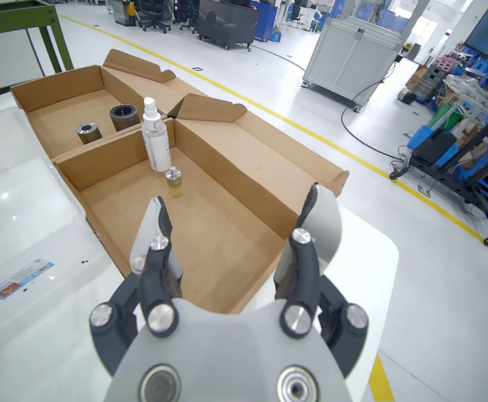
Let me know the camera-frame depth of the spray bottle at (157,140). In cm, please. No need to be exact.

30 cm.

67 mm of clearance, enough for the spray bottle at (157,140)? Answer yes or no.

Yes.

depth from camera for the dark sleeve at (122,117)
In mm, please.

342 mm.

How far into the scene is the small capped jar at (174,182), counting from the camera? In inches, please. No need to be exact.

12 in.

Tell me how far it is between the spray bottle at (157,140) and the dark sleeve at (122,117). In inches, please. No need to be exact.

4 in.

